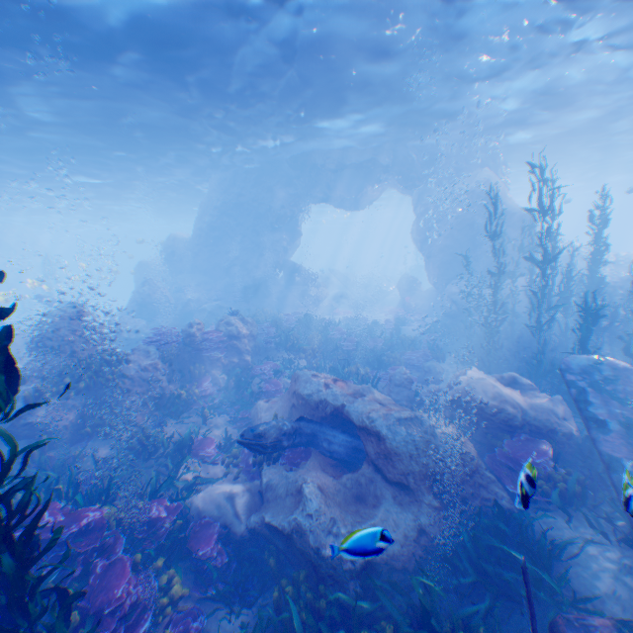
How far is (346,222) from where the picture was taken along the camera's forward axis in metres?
75.0

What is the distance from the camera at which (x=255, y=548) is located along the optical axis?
7.27 meters

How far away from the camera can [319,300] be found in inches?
1070

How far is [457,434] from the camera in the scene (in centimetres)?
729

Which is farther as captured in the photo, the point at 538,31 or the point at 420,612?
the point at 538,31

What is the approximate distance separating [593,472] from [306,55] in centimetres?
1500

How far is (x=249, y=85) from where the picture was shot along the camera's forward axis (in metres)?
12.9

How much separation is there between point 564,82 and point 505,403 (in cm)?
1570

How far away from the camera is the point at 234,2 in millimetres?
8672

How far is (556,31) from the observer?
1086cm

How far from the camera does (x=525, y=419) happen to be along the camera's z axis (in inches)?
335

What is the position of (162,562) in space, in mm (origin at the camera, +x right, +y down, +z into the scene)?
(-3288, 5254, 6766)

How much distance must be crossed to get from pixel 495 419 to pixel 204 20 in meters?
14.0

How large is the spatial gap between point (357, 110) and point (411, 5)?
6791 mm

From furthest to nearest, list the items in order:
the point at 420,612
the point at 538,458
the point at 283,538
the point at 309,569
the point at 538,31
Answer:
the point at 538,31
the point at 538,458
the point at 283,538
the point at 309,569
the point at 420,612

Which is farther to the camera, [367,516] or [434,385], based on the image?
[434,385]

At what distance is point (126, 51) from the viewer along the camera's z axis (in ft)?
33.9

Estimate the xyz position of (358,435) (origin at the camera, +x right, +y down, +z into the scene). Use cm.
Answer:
(115, 327, 868)

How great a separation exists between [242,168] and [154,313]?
13.1 m

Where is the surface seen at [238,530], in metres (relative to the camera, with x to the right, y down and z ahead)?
(-1.81, 4.98, 7.36)

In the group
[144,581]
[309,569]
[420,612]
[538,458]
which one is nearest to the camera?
[420,612]

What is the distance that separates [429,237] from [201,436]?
71.7 feet

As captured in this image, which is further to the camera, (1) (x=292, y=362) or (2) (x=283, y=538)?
(1) (x=292, y=362)
